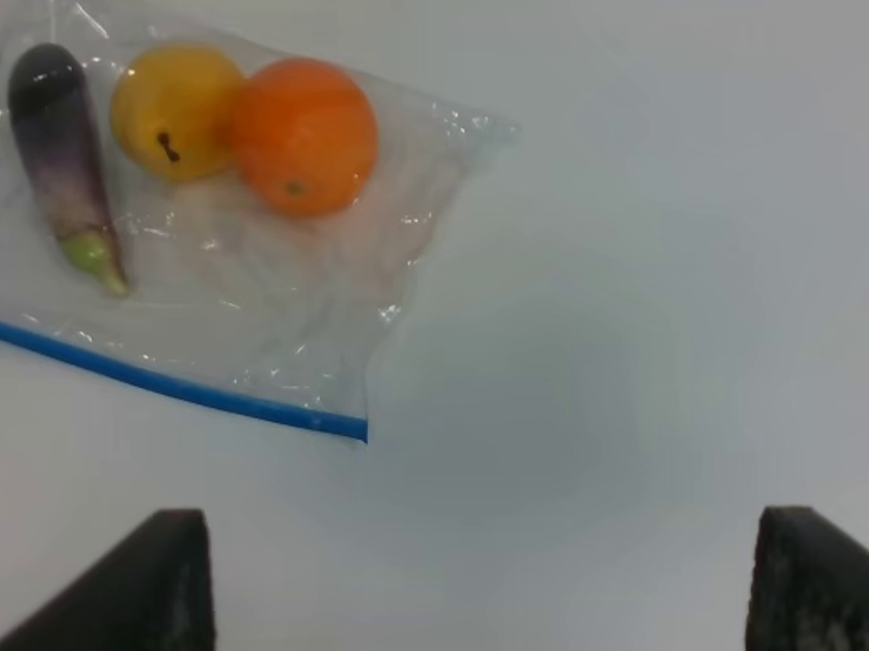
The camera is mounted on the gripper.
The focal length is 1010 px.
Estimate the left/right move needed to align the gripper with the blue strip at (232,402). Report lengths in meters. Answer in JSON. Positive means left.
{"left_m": 0.091}
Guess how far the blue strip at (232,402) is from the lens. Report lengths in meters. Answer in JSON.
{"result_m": 0.460}
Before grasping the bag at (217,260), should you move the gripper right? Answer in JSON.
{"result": false}
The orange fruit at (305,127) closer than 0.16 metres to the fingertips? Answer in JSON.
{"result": false}
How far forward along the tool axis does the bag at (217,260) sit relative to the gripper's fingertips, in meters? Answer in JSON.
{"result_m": 0.396}
